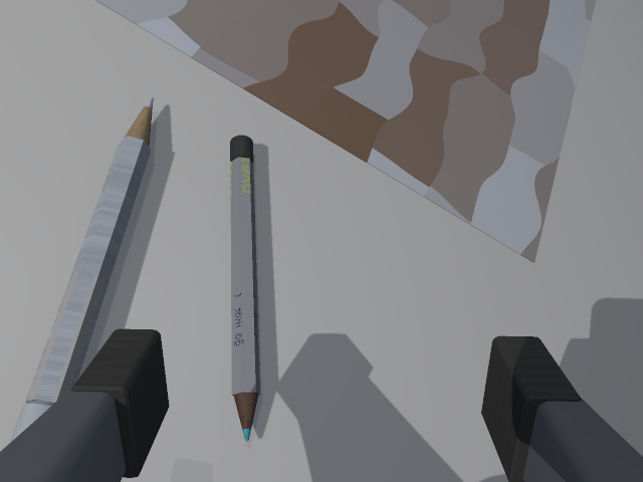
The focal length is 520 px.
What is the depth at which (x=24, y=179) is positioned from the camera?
0.171 meters

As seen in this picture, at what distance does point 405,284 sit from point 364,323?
25 mm

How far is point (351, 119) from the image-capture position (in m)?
0.230

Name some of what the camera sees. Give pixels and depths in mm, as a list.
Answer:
- pencil (243, 283): 169 mm

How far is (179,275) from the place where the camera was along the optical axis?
0.566 feet

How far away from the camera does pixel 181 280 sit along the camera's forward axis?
0.564 ft

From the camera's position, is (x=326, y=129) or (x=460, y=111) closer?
(x=326, y=129)

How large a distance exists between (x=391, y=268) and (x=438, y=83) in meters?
0.113

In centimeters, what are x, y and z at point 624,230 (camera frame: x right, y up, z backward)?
(14.9, 0.5, -25.5)

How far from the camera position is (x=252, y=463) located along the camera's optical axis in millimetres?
153

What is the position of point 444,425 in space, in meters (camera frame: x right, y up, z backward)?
(0.042, -0.063, -0.177)

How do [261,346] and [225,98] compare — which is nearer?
[261,346]

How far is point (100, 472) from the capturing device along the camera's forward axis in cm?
8.5

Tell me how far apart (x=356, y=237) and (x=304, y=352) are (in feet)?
0.170

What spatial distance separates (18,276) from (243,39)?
0.455ft

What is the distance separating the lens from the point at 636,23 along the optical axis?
1.187 feet

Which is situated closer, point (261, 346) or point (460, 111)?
point (261, 346)

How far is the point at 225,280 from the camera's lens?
0.177m
